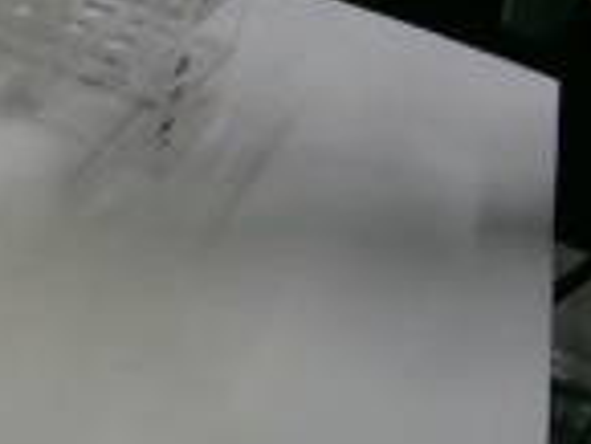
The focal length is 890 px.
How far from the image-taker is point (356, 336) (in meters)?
0.306

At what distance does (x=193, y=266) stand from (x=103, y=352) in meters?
0.058

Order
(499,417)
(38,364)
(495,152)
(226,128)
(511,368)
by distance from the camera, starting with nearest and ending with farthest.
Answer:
(38,364) → (499,417) → (511,368) → (226,128) → (495,152)

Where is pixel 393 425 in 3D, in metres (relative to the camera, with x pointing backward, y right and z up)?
(-0.276, 0.028, -0.061)

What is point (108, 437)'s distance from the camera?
23.3 centimetres

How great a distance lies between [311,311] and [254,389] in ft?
0.159

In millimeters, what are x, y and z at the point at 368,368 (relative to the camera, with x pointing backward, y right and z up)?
(-293, 22, -47)

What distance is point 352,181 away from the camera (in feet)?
1.294

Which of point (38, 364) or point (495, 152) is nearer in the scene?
point (38, 364)

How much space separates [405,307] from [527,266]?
7.5cm

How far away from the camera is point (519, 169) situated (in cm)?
45.6

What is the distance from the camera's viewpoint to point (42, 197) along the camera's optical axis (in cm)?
31.4

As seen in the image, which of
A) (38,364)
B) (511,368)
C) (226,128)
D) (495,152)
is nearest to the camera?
(38,364)

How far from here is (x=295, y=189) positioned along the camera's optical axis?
375 millimetres

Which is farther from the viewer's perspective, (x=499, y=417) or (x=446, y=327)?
(x=446, y=327)

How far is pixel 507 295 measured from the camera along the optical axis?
1.172ft

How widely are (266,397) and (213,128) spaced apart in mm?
163

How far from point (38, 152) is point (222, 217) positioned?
0.252ft

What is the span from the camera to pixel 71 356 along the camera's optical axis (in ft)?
0.831

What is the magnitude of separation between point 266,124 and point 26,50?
12.2cm

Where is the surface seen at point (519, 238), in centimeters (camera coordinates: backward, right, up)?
(-39.8, 9.2, -0.7)

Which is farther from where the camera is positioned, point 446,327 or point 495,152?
point 495,152

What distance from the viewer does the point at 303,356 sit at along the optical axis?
0.288 meters
